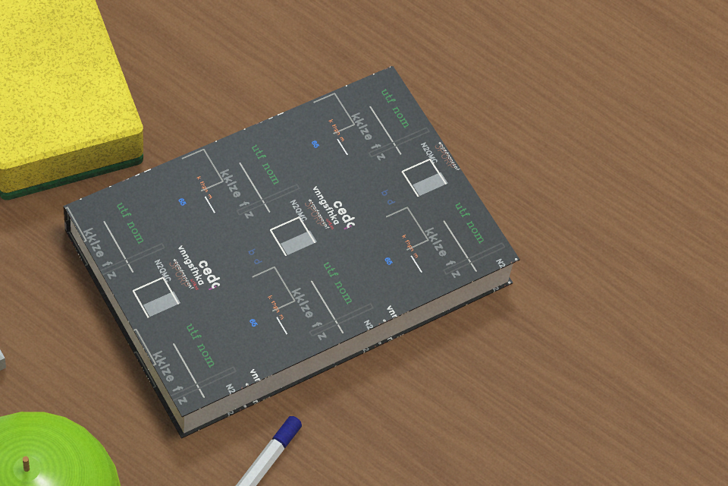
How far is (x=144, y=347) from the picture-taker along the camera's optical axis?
101.9cm

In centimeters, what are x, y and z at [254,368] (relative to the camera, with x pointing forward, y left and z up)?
(101.8, 4.9, -5.6)

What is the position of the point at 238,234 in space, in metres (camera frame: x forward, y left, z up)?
(1.051, 0.058, 0.004)

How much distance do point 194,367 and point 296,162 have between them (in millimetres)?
118

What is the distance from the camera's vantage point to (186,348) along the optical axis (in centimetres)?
102.0

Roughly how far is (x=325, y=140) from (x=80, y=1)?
13.8cm

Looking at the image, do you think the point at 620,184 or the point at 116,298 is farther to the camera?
the point at 620,184

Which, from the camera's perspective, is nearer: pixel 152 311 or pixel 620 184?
pixel 152 311

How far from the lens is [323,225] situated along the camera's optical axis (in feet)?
3.467

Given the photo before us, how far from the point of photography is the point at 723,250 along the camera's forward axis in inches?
43.15

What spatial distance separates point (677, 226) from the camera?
1.100m

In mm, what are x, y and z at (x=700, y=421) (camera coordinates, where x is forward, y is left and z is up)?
(1050, -156, -82)

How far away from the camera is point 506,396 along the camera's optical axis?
1.048 metres

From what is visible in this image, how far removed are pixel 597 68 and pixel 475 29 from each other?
0.065 m

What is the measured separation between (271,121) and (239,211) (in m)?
0.052

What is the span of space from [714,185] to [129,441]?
1.036 feet

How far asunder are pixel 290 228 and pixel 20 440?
17.9cm

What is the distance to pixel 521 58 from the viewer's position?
3.743 feet

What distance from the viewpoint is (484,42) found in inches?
45.05

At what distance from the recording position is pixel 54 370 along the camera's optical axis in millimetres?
1036
